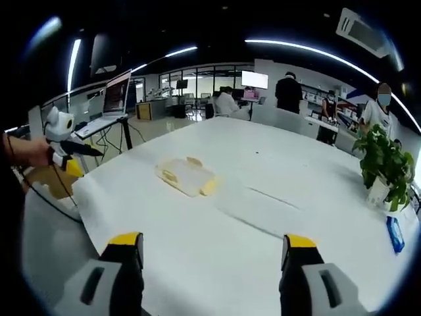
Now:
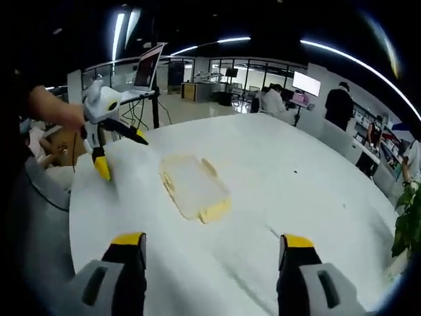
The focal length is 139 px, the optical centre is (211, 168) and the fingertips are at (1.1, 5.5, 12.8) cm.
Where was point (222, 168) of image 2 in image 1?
[203, 160]
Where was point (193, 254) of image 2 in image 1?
[207, 215]
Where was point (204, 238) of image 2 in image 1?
[210, 204]
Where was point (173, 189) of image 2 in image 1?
[176, 180]
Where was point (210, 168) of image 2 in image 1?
[195, 162]
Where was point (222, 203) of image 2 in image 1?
[212, 181]
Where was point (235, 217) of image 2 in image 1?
[225, 187]
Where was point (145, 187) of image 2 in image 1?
[151, 187]
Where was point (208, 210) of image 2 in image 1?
[205, 187]
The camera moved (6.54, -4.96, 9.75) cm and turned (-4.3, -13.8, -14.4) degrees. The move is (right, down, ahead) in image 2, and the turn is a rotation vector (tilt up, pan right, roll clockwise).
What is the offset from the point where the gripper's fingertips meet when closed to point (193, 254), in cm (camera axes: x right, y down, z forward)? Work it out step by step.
Same point in image 1: (207, 215)
Lens distortion: too large to triangulate
Estimated depth ≈ 18.0 cm
Right of the camera ≈ -2.7 cm
Down from the camera ≈ 12.9 cm
From the fingertips = (right, down, depth) - fingertips = (-2.7, 12.9, 18.0) - (1.1, 5.5, 12.8) = (-3.8, 7.4, 5.2) cm
Would the fingertips close on that exact spot? no
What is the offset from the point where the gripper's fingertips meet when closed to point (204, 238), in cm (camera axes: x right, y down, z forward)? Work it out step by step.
Same point in image 1: (210, 204)
Lens distortion: too large to triangulate
Estimated depth ≈ 20.4 cm
Right of the camera ≈ -1.2 cm
Down from the camera ≈ 11.3 cm
From the fingertips = (right, down, depth) - fingertips = (-1.2, 11.3, 20.4) - (1.1, 5.5, 12.8) = (-2.3, 5.8, 7.6) cm
Would the fingertips close on that exact spot? no
